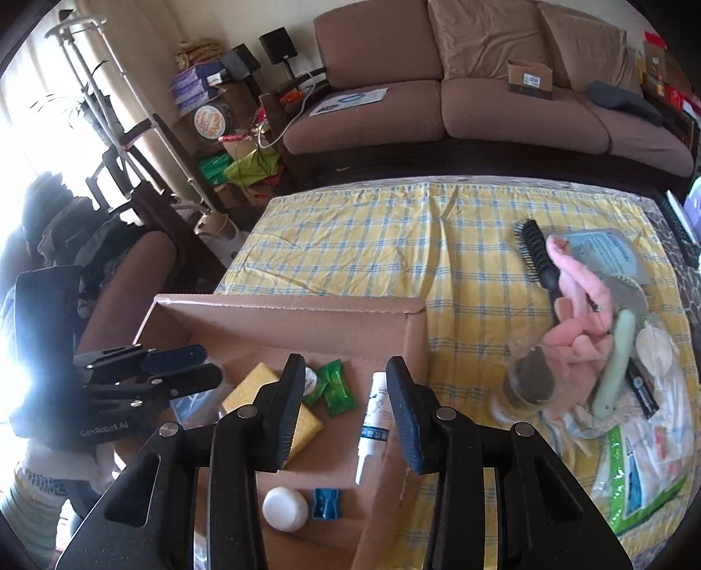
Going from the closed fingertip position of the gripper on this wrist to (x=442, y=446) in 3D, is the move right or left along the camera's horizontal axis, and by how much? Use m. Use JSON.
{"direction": "right", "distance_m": 0.026}

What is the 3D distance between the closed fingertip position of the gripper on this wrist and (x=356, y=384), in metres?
0.144

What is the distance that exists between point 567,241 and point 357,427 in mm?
311

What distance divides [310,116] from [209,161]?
89.9cm

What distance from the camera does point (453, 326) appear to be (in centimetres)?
26.3

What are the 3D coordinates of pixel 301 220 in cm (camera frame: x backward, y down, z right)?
(-46.7, -12.5, -7.6)

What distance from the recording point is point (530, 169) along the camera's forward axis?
2.253 feet

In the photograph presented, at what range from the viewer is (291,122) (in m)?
0.916

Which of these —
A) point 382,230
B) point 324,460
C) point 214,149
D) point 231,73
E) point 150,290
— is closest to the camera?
point 324,460

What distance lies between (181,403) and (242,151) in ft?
3.955

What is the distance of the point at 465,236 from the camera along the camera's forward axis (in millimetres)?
333

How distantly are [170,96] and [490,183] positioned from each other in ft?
6.157

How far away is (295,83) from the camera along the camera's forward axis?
92.3cm

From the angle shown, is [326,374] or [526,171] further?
[526,171]

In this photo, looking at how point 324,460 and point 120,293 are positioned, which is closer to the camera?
point 324,460

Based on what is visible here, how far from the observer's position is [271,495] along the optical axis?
0.195m

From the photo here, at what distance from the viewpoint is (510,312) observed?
0.831 feet

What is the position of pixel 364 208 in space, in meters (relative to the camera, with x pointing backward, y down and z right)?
(-0.426, -0.134, 0.034)

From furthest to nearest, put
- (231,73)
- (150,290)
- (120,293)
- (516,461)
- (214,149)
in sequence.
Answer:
(214,149), (231,73), (150,290), (120,293), (516,461)

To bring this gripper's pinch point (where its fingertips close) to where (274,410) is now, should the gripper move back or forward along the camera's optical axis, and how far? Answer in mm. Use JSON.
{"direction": "back", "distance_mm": 51}

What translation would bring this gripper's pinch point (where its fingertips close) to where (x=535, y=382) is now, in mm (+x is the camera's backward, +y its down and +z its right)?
(-2, 21, 119)

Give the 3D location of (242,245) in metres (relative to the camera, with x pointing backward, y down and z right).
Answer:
(-1.173, -0.211, -0.471)

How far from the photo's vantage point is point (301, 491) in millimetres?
207

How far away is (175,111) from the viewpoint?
1189 mm

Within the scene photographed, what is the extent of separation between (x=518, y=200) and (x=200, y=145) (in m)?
1.803

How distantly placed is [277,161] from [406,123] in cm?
67.1

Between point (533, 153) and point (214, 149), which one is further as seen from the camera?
point (214, 149)
